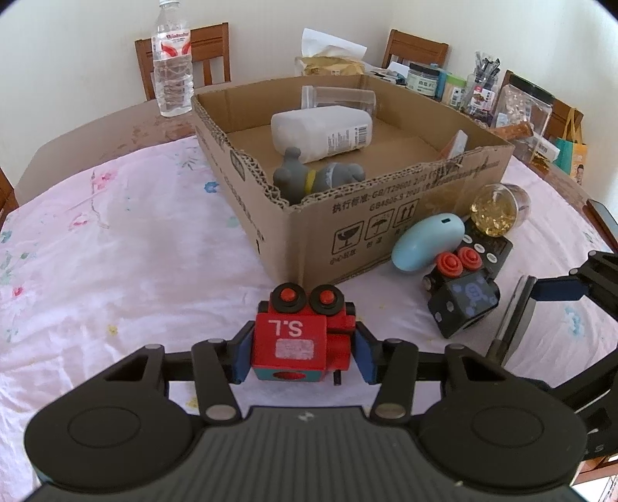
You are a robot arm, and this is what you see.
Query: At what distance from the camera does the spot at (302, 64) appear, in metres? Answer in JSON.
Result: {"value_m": 0.476}
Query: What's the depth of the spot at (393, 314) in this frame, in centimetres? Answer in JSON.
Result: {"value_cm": 17.8}
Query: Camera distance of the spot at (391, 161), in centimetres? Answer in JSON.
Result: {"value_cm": 27.4}
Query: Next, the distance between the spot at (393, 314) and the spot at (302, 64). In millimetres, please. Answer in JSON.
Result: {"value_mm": 520}
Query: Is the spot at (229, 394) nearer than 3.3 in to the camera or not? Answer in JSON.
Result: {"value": true}
